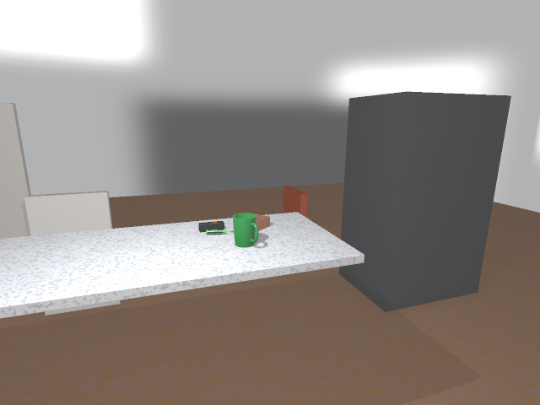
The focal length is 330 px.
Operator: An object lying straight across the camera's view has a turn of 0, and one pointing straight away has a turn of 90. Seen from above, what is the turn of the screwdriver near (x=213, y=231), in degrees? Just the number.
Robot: 7
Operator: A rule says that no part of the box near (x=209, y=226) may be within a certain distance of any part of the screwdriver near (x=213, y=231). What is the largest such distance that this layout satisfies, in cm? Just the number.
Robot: 2
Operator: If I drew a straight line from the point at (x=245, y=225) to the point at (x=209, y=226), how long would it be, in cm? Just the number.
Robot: 23
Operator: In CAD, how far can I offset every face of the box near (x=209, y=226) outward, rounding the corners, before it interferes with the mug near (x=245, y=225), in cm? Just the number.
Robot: 14
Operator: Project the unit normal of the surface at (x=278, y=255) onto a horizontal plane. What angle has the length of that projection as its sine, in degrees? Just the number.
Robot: 0
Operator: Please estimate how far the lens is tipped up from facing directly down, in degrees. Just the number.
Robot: 76
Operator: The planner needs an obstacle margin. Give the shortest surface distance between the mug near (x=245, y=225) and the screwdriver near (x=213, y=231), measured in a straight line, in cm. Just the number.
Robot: 7
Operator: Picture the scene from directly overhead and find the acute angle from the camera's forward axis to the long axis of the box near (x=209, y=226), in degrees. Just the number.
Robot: 71
